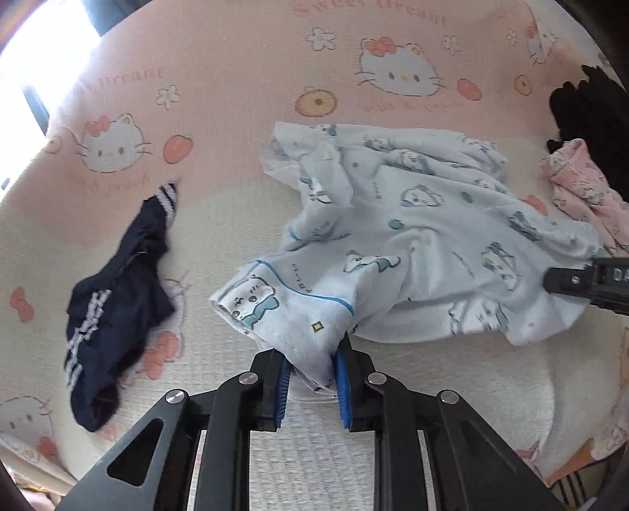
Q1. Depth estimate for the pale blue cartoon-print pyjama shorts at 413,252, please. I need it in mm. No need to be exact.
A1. 147

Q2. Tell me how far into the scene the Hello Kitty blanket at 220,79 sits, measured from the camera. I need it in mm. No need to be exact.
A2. 317

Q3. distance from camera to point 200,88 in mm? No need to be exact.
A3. 323

